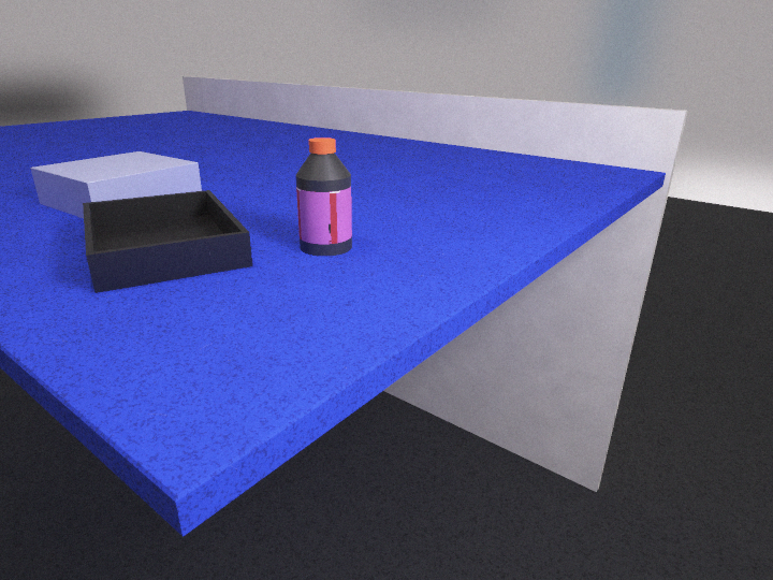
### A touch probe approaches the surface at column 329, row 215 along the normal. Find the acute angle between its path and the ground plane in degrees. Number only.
0

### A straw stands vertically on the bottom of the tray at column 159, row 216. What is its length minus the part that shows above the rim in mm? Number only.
33

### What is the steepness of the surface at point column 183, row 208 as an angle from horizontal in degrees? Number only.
90

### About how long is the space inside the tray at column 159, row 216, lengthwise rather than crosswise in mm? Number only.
195

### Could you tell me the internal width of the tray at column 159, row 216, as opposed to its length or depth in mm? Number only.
143

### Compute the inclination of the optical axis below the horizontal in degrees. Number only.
24

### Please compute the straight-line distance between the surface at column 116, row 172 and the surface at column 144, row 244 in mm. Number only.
199

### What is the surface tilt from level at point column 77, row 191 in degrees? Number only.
90

